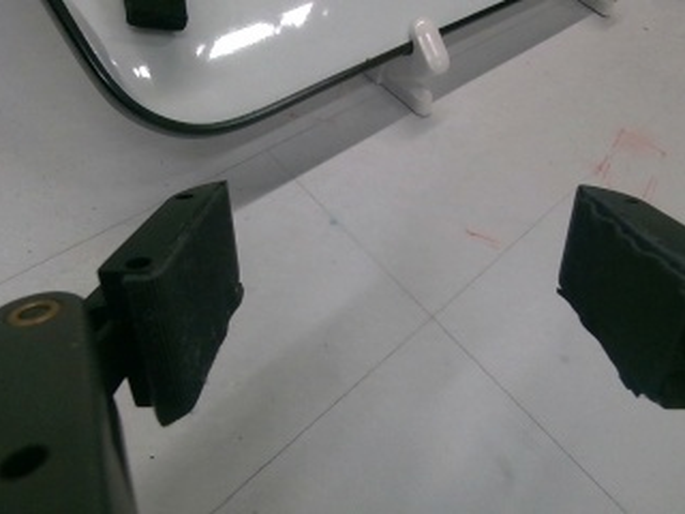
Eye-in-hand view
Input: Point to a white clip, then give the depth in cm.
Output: (x=429, y=43), 18.3 centimeters
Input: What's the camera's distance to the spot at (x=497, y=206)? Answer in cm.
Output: approx. 18.6 centimeters
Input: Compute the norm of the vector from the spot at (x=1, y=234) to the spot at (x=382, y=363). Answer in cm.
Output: approx. 12.8 centimeters
